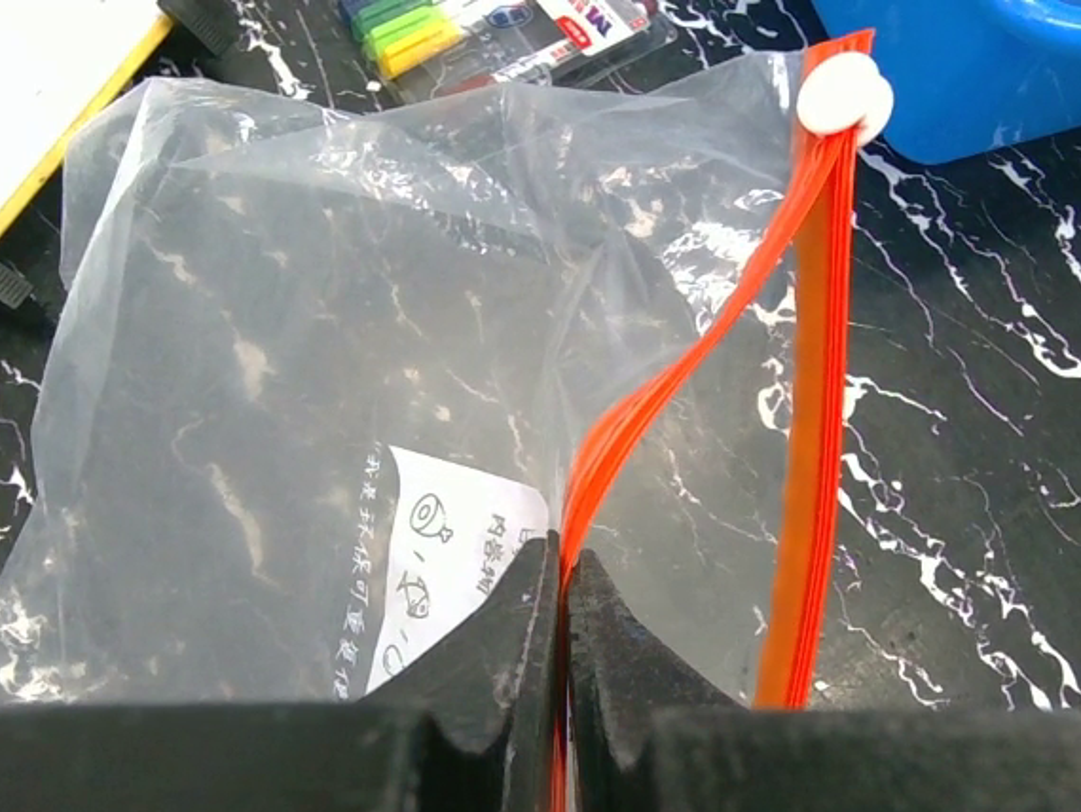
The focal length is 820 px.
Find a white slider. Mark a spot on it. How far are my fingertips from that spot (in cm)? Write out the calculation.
Where the fingertips would meet: at (562, 567), depth ~ 14.9 cm
White slider: at (842, 92), depth ~ 15.0 cm
Ahead = object depth - fingertip depth = 15.0 - 14.9 = 0.1 cm
Right of the fingertips ~ 5.2 cm
Down from the fingertips ~ -8.7 cm
Total distance = sqrt(ahead**2 + right**2 + down**2) = sqrt(0.1**2 + 5.2**2 + (-8.7)**2) = 10.1 cm
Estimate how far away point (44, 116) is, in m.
0.334
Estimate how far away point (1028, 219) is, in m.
0.420
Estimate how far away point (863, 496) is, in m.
0.366
